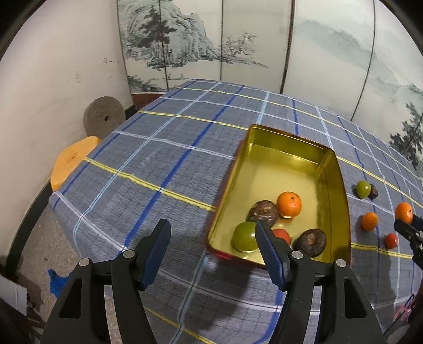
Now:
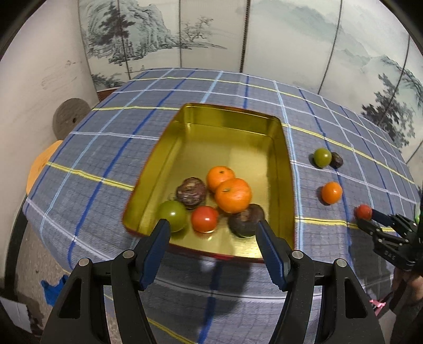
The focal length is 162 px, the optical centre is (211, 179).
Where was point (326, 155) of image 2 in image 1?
[366, 187]
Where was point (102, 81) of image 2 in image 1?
[138, 83]
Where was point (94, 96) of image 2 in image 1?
[128, 98]
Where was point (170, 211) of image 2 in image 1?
[250, 232]
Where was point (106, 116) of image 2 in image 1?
[157, 121]
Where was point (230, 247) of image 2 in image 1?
hidden
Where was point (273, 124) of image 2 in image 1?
[327, 155]
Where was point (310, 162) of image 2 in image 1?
[353, 193]
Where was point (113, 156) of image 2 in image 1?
[172, 165]
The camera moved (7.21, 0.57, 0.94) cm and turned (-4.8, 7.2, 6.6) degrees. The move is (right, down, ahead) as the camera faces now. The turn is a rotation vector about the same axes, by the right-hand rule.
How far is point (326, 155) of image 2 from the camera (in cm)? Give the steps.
In image 1: (366, 187)
Lens distortion: too large to triangulate
Estimated depth ≈ 23.7 cm
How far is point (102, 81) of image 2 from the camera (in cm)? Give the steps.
In image 1: (138, 83)
Lens distortion: too large to triangulate
Estimated depth ≈ 110.3 cm
